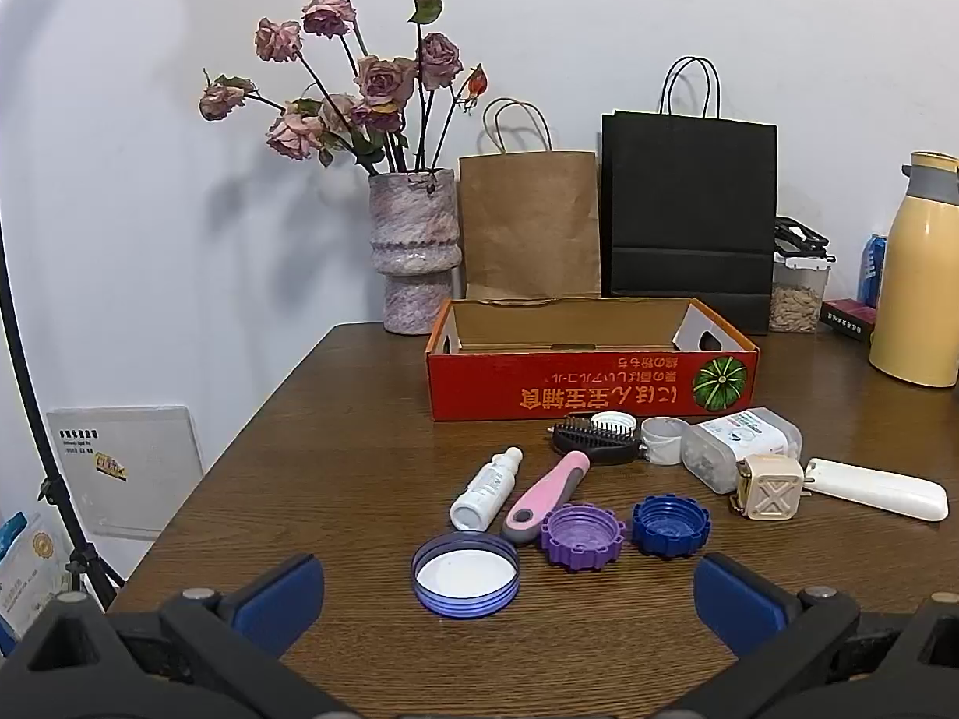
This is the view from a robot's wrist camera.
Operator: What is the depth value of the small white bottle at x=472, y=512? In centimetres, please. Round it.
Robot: about 39 cm
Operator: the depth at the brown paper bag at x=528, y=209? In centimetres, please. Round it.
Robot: about 82 cm
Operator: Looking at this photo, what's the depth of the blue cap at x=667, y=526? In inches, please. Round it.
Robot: about 15 in
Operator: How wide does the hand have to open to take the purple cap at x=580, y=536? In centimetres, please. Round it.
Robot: about 5 cm
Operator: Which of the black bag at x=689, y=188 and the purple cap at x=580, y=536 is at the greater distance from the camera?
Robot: the black bag
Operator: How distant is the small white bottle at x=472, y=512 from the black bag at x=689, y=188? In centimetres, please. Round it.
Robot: about 60 cm
